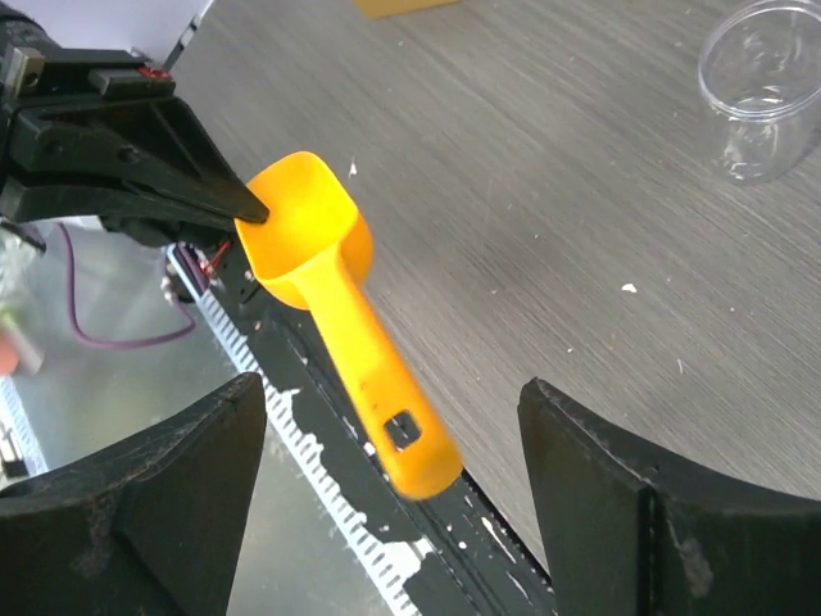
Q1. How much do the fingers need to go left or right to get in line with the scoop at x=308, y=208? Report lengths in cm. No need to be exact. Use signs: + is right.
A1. -5

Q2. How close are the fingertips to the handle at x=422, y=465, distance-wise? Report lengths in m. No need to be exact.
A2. 0.04

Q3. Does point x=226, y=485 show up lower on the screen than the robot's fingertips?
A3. yes

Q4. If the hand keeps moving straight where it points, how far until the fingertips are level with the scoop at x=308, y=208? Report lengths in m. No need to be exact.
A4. 0.16

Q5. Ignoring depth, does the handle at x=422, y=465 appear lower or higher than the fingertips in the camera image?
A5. lower

